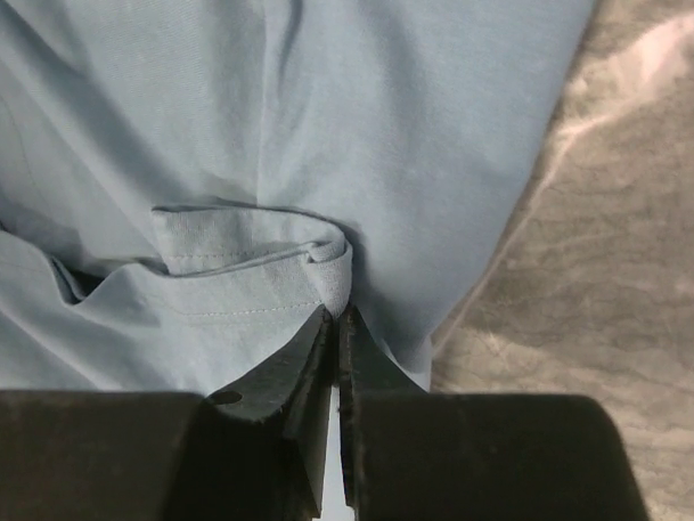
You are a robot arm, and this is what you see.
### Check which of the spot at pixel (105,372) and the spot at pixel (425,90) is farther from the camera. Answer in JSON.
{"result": "spot at pixel (105,372)"}

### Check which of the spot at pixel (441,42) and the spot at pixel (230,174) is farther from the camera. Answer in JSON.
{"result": "spot at pixel (230,174)"}

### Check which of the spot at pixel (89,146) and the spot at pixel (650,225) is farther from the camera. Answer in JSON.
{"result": "spot at pixel (89,146)"}

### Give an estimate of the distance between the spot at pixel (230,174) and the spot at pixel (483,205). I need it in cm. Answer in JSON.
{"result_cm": 8.7}

